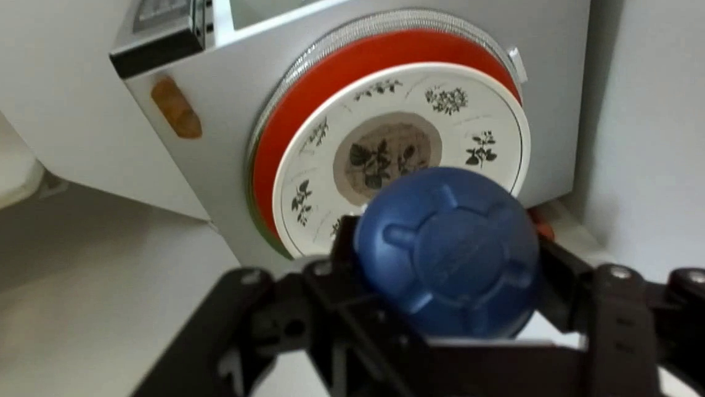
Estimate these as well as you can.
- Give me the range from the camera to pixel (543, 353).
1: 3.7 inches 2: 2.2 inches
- 1
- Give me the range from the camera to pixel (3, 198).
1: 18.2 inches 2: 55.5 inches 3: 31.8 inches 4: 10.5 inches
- 3
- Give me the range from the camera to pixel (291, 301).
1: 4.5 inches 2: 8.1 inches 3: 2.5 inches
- 1
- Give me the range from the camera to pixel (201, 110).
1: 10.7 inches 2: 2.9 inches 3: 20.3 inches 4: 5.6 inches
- 3
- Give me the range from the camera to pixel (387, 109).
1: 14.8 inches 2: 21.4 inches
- 2
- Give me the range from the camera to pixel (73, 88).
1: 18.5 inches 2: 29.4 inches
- 2
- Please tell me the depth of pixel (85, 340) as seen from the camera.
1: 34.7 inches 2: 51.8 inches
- 1
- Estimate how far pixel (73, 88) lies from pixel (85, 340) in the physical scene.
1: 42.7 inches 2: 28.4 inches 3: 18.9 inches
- 3
